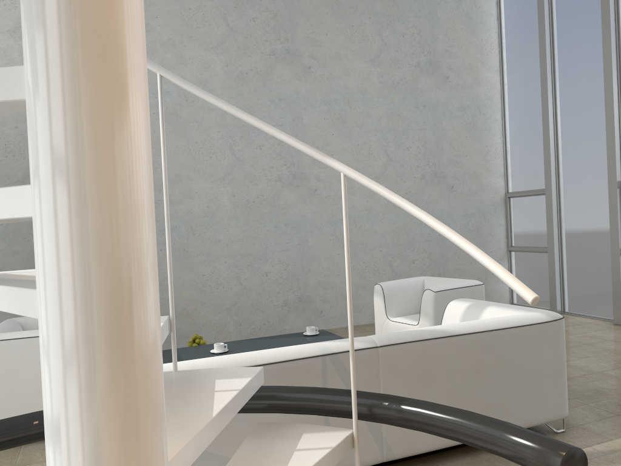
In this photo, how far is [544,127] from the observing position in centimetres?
693

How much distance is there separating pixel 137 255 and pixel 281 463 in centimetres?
97

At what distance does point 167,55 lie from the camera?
19.5ft

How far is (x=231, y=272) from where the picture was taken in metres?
6.21

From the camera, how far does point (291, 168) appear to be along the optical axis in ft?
21.3

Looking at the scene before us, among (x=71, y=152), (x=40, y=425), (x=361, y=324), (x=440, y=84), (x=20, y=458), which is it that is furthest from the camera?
(x=440, y=84)

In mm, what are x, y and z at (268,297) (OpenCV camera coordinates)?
(-500, 759, 6377)

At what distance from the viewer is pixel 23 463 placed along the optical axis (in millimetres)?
3116

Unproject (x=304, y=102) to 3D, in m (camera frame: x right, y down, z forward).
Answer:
(-0.08, -1.59, 6.56)

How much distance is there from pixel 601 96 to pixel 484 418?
5889mm

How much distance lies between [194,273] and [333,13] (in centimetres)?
364

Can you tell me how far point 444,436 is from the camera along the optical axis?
5.53ft

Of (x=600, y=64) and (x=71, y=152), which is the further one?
(x=600, y=64)

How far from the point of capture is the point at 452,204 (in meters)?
7.39

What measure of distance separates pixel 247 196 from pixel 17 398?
11.3 ft

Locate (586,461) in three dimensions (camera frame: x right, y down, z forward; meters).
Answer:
(0.72, 0.59, 1.39)

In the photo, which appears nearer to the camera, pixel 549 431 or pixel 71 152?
pixel 71 152

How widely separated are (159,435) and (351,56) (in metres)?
6.47

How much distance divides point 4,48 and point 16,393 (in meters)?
3.66

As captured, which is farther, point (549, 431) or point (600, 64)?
point (600, 64)

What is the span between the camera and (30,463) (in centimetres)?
312

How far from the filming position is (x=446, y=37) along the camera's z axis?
737 centimetres

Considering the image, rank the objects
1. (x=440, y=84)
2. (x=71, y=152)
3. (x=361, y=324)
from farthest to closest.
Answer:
1. (x=440, y=84)
2. (x=361, y=324)
3. (x=71, y=152)
